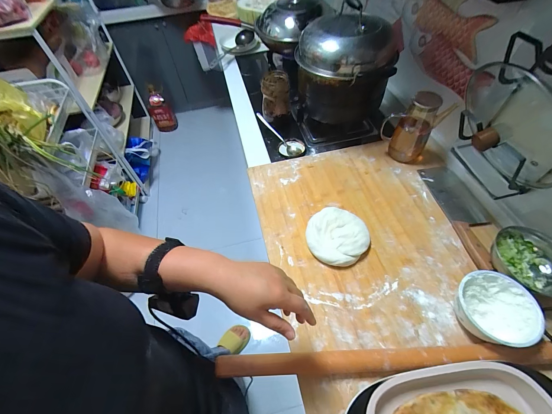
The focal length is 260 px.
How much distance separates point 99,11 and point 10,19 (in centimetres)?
62.1

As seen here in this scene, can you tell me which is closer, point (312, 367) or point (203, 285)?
point (203, 285)

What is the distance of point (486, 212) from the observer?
633 millimetres

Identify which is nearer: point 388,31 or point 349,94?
point 388,31

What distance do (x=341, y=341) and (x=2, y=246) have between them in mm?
491

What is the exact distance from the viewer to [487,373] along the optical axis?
1.296 ft

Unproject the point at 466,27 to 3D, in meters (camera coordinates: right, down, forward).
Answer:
(0.402, -0.380, 0.549)

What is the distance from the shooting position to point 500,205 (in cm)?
59.6

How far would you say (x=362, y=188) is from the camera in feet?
2.249

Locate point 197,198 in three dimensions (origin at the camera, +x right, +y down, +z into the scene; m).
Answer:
(-0.763, -0.082, 2.541)

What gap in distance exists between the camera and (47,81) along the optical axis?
1018 mm

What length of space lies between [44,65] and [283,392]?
157.9cm

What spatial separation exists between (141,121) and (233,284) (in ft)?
6.551

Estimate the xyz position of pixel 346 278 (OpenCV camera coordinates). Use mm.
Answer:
(150, 151, 552)

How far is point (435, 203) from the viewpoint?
2.099ft

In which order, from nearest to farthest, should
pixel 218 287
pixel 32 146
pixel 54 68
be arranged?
pixel 218 287 → pixel 32 146 → pixel 54 68

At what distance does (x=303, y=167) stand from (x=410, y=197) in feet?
0.947

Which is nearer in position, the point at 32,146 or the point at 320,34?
the point at 320,34

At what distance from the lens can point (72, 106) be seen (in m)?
1.115

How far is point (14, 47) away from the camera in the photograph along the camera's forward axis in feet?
3.017

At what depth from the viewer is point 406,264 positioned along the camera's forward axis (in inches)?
22.01

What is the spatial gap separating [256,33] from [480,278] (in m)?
1.136

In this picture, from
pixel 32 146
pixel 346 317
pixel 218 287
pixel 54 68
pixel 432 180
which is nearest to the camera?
pixel 218 287
